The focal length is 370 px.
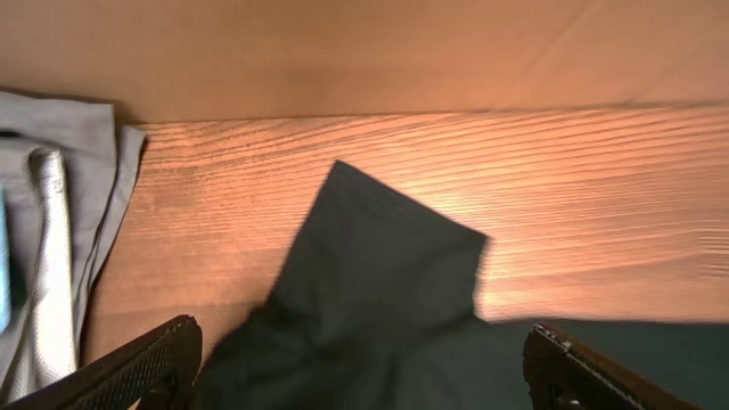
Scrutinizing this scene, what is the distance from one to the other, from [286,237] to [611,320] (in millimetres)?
290

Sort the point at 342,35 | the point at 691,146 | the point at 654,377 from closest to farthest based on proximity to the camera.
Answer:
the point at 342,35 → the point at 654,377 → the point at 691,146

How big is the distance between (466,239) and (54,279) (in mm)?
317

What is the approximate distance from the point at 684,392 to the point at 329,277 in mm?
310

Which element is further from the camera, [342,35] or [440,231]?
[440,231]

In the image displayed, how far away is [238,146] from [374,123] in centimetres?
12.8

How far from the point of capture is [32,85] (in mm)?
261

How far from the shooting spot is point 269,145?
34.1 cm

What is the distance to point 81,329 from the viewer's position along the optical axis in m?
0.287

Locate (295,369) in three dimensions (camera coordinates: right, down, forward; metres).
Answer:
(-0.055, 0.128, 0.289)

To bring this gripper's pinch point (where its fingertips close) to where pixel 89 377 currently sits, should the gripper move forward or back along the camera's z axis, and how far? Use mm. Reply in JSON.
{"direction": "back", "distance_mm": 34}

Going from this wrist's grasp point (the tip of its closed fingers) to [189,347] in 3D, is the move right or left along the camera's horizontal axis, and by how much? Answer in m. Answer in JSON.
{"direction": "left", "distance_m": 0.042}

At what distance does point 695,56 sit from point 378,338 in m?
0.345

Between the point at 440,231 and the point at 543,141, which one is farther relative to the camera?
the point at 543,141

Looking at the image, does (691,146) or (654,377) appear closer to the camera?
(654,377)

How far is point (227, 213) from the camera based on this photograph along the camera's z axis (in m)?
0.321

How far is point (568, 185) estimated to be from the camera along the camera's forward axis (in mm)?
351

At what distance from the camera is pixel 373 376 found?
29.2 centimetres

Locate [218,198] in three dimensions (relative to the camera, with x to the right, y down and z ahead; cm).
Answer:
(-13.0, -0.7, 32.4)

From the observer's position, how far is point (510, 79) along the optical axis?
308mm

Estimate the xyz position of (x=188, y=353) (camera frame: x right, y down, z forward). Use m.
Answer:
(-0.043, 0.036, 0.089)

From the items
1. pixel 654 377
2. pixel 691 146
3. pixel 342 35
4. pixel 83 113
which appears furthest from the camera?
pixel 691 146

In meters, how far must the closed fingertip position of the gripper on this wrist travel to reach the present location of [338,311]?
0.217

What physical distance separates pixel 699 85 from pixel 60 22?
0.506m

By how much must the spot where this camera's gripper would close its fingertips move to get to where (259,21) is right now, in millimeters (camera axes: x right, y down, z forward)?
(-63, -144, 124)

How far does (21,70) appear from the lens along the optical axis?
0.799 ft

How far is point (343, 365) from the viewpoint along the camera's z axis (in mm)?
293
